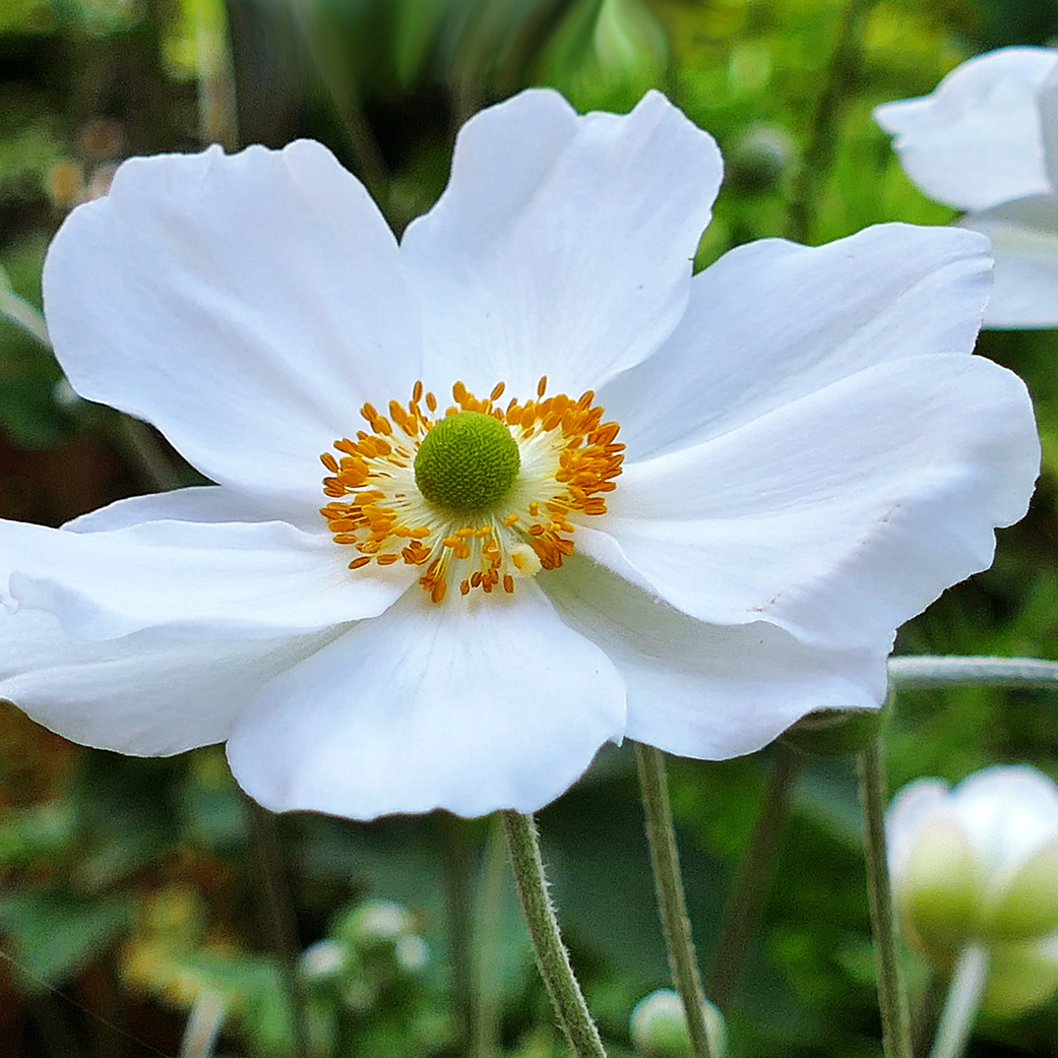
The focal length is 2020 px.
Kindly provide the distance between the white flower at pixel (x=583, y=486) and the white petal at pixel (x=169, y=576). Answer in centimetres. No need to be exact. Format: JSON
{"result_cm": 3}
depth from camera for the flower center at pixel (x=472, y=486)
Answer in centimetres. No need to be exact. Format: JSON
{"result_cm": 14}
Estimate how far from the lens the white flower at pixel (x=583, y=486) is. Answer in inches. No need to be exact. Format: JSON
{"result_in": 5}
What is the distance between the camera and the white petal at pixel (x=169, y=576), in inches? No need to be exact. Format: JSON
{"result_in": 5}
